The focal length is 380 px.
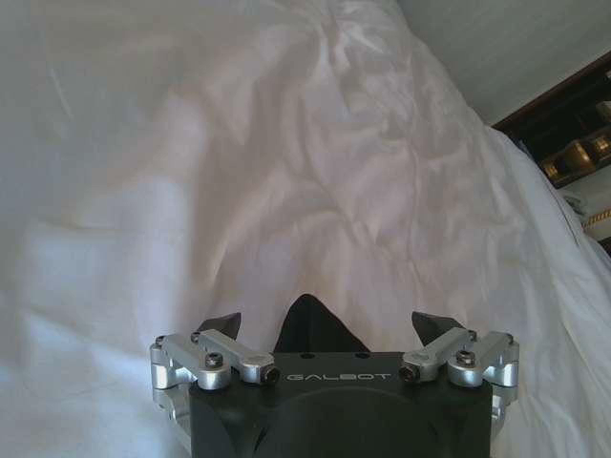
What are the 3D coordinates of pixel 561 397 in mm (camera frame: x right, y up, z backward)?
(407, -261, -598)

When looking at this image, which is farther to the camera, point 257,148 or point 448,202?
point 448,202

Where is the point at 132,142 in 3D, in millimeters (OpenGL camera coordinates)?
(-107, 56, -229)

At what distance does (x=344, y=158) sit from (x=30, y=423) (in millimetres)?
374

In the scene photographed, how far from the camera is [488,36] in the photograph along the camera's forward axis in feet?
9.664

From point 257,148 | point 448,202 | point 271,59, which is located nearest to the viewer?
point 257,148

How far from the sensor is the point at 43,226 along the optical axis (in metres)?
0.174

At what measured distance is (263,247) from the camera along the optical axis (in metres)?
0.271

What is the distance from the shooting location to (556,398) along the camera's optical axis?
22.94 inches

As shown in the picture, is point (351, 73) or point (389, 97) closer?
point (351, 73)

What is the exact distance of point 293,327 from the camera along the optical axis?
24.7 cm

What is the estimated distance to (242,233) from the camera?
0.853 ft

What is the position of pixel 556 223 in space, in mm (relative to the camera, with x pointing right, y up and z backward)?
(747, 33, -1122)

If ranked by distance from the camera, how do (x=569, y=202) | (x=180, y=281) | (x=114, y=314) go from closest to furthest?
1. (x=114, y=314)
2. (x=180, y=281)
3. (x=569, y=202)

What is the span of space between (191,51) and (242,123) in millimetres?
73

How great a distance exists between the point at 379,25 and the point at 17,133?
85.8 centimetres

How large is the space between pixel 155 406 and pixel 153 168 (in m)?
0.136

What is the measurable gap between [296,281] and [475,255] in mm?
414

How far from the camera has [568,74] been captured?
3028mm

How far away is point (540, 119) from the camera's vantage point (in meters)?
3.157

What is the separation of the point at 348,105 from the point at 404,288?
10.53 inches

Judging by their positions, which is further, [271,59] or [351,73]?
[351,73]

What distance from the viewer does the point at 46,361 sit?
0.158 metres
